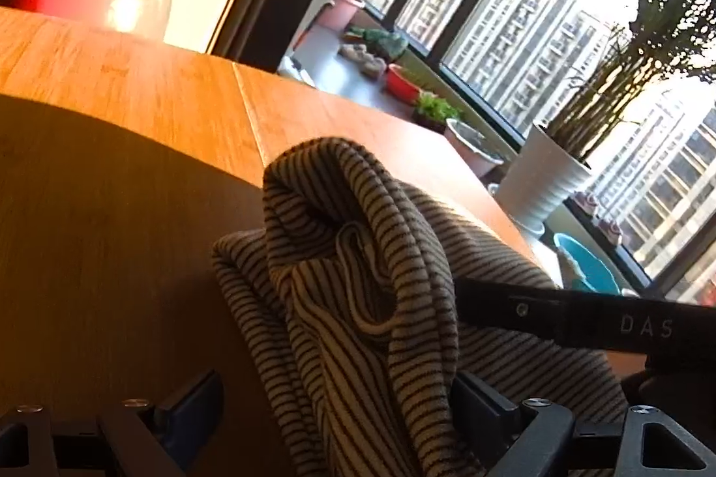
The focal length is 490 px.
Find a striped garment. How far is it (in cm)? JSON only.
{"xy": [340, 296], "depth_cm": 14.5}
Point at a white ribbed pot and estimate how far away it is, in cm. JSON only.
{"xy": [544, 173], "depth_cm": 177.1}
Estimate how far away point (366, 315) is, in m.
0.138
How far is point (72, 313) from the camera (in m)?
0.168
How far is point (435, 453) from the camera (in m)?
0.117
